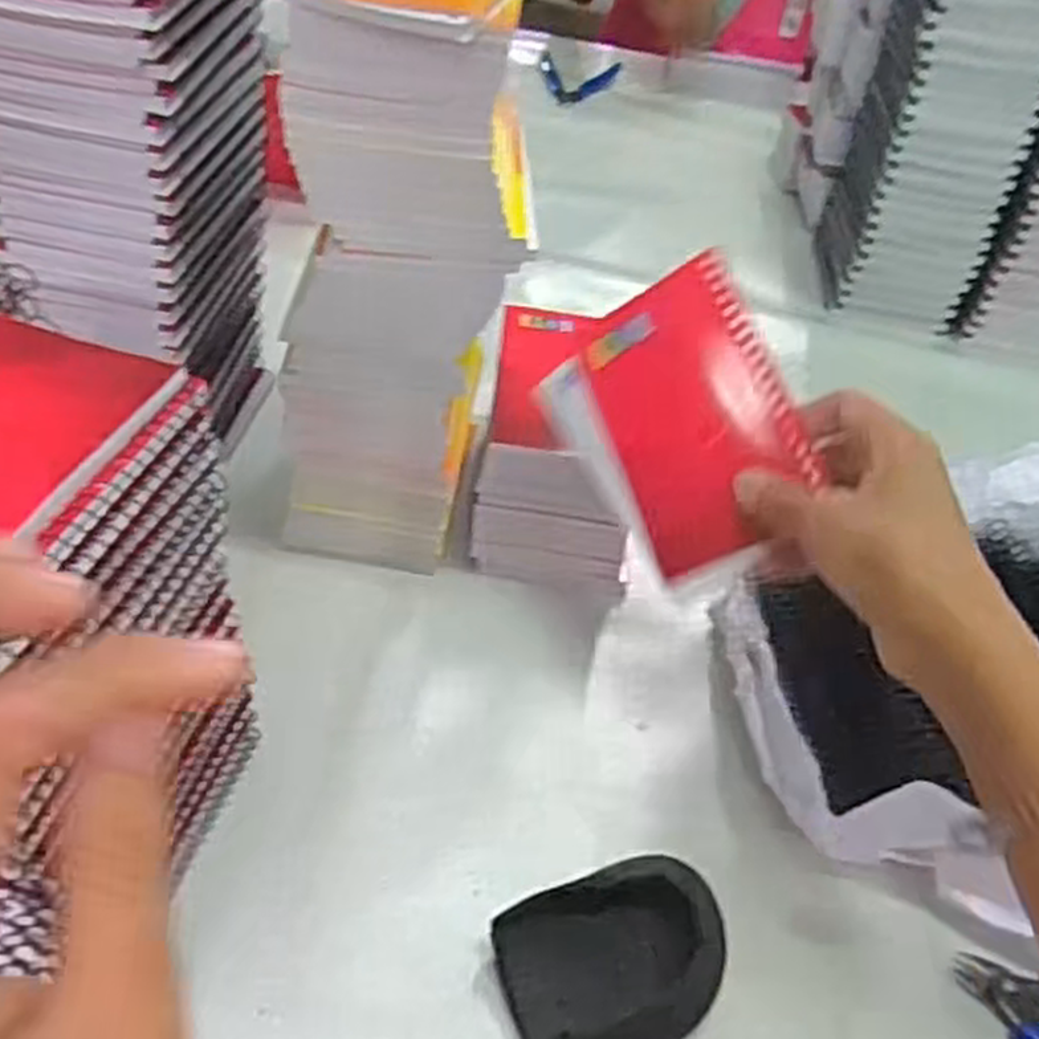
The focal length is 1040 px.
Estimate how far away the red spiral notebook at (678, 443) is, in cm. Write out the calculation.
Opposite edges: (599, 319), (756, 551)
Real size ≈ 12.2 cm
Size in the image = sqrt((756 - 599)^2 + (551 - 319)^2) = 280 px
Distance from the camera = focal length * real size / size in the image = 1040 * 12.2 / 280 = 45.3 cm
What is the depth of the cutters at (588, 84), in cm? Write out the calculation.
Opposite edges: (538, 61), (618, 75)
Real size ≈ 8.6 cm
Size in the image = sqrt((618 - 538)^2 + (75 - 61)^2) = 81 px
Distance from the camera = focal length * real size / size in the image = 1040 * 8.6 / 81 = 110.4 cm
